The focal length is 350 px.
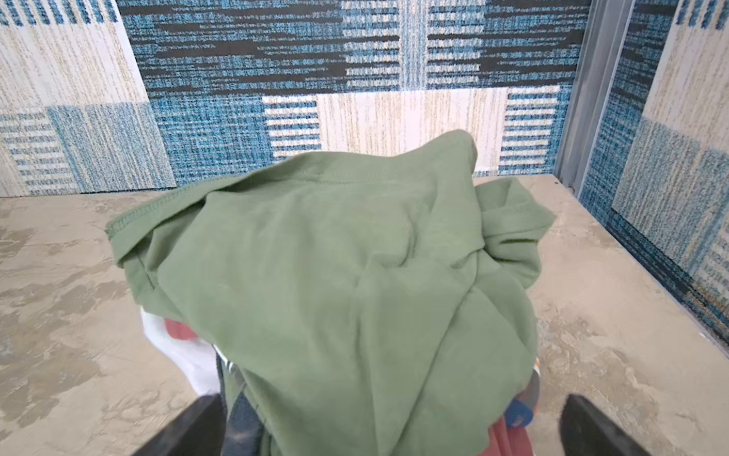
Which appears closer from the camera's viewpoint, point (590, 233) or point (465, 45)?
point (590, 233)

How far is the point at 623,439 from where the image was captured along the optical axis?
0.072 metres

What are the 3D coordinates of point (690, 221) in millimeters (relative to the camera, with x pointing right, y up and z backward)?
(316, 6, -312)

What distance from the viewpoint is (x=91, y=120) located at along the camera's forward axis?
478 millimetres

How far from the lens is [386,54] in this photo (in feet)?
1.421

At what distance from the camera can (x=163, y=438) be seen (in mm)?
80

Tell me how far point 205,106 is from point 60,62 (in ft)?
0.539

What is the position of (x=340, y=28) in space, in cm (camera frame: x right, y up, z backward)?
(-2.7, 22.5, -42.0)

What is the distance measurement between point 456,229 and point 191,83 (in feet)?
1.372

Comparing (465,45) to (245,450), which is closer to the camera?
(245,450)

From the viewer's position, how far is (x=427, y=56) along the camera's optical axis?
0.431 meters

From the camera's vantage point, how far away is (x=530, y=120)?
0.466 m

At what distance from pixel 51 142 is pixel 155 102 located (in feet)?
0.498

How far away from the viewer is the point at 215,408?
0.312 ft

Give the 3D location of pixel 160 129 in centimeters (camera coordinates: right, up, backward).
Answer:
(-26.6, 12.3, -48.3)

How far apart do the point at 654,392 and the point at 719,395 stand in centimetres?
4.1

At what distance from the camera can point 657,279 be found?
356 mm

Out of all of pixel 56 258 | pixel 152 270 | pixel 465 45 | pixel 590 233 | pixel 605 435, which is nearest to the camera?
pixel 605 435

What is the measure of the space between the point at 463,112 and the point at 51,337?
47.3cm

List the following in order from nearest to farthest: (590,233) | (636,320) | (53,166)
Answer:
1. (636,320)
2. (590,233)
3. (53,166)

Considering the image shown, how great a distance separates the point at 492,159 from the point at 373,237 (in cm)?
37.8

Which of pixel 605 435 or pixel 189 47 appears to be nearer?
pixel 605 435

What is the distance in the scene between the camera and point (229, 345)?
15.9 cm
